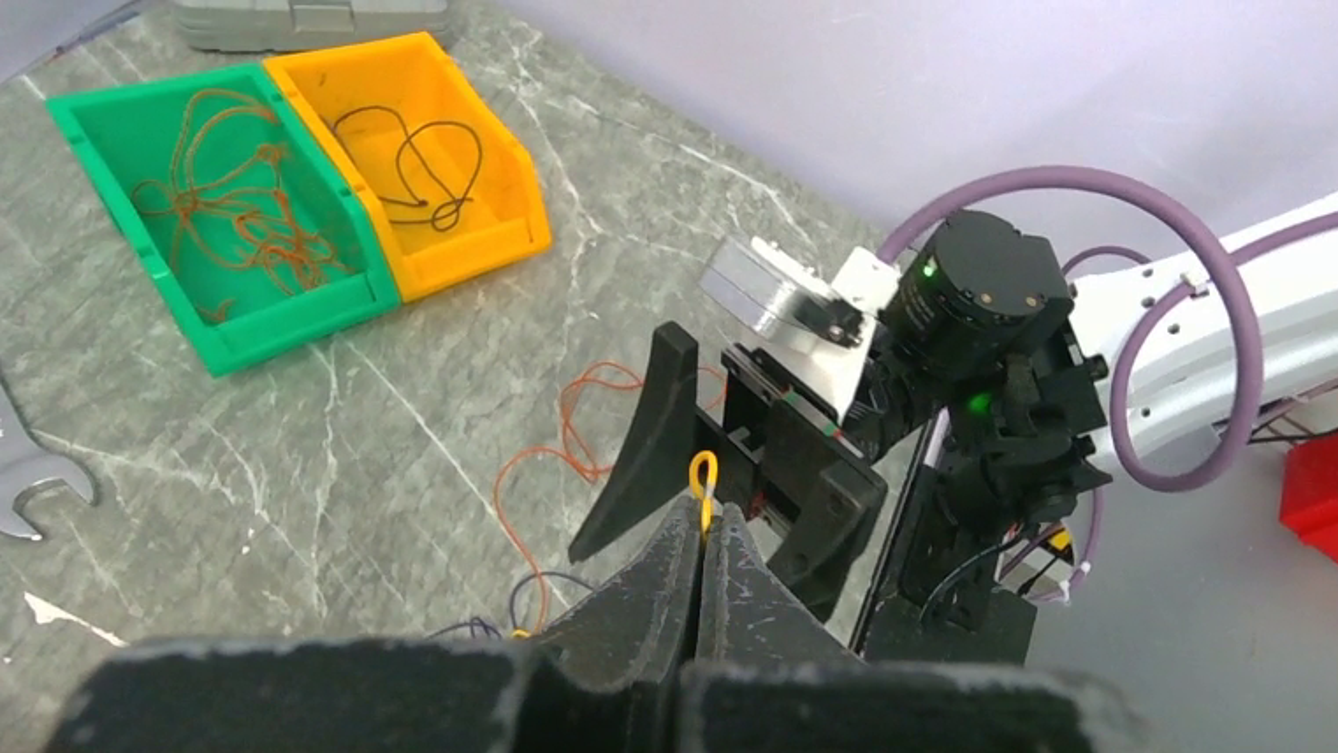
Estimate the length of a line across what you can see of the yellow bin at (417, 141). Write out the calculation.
Actual size ≈ 18.4 cm
Edges: (356, 44), (490, 267)
Apparent size = sqrt((490 - 356)^2 + (267 - 44)^2) = 260 px
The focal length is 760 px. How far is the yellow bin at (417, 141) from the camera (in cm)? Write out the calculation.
Distance = focal length * actual size / apparent size = 760 * 18.4 / 260 = 53.8 cm
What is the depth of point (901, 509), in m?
0.60
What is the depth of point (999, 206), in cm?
73.0
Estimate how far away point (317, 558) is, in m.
0.45
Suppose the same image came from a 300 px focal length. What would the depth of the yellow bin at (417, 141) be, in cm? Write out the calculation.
Distance = focal length * actual size / apparent size = 300 * 18.4 / 260 = 21.2 cm
